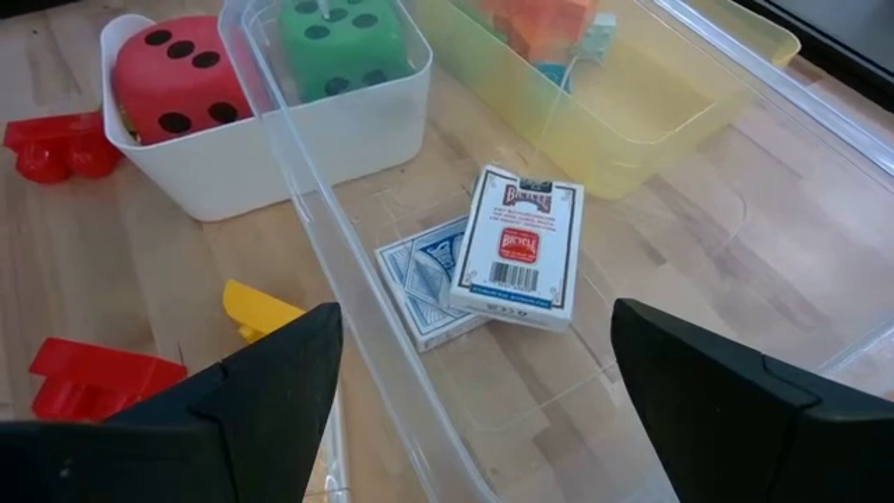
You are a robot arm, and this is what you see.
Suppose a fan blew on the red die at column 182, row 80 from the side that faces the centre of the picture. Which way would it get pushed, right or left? left
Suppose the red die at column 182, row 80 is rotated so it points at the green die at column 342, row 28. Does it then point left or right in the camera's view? right
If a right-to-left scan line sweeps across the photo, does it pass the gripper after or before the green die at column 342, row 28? before
